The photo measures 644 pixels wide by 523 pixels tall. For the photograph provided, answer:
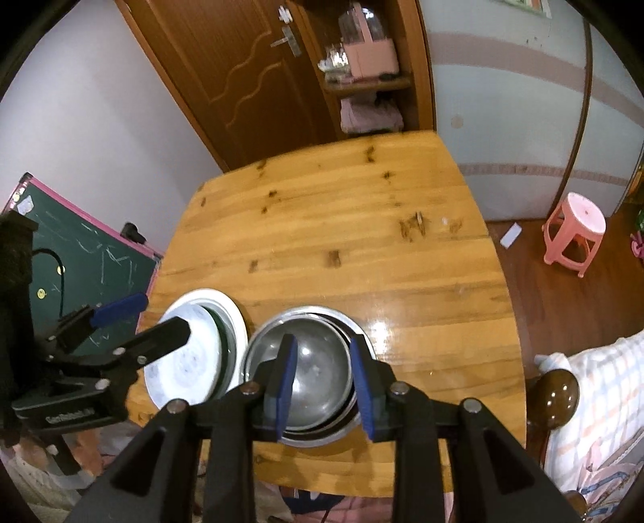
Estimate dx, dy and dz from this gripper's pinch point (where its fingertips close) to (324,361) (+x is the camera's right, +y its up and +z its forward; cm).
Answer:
(0.1, -3.8, 8.3)

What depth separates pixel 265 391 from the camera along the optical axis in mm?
81

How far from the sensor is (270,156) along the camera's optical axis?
4.887ft

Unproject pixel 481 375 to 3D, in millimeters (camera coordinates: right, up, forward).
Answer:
(178, -109, 217)

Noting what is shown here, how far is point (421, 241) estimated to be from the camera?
1.067 ft

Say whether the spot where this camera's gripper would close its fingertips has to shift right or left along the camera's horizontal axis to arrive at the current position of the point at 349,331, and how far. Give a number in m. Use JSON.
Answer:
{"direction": "right", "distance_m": 0.026}

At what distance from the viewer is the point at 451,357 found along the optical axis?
24.0 centimetres

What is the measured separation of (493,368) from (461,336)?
0.190 ft

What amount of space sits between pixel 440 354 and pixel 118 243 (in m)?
0.90

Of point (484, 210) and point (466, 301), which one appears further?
point (484, 210)

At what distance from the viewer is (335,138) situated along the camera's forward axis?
136.9 centimetres

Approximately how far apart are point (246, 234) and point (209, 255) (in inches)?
3.50

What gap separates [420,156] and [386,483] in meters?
0.53

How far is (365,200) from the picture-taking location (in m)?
0.40

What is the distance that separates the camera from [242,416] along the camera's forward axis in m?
0.07

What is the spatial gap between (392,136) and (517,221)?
3.295ft

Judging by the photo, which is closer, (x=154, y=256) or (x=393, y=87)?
(x=393, y=87)

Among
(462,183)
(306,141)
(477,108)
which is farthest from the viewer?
(306,141)

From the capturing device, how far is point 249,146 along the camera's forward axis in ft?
4.64

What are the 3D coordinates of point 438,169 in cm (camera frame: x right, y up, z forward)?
(21.5, 20.0, 38.9)

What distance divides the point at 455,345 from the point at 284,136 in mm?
1527

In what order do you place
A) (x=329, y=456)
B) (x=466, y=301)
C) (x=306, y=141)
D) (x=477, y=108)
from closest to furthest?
1. (x=329, y=456)
2. (x=466, y=301)
3. (x=477, y=108)
4. (x=306, y=141)

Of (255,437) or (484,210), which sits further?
(484,210)

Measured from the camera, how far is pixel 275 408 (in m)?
0.07

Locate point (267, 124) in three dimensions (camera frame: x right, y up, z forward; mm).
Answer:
(-341, 936, 1277)

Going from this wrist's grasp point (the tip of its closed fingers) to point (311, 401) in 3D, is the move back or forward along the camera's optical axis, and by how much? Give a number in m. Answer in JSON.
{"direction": "forward", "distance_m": 0.068}

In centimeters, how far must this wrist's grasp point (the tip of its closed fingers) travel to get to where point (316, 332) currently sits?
9.6
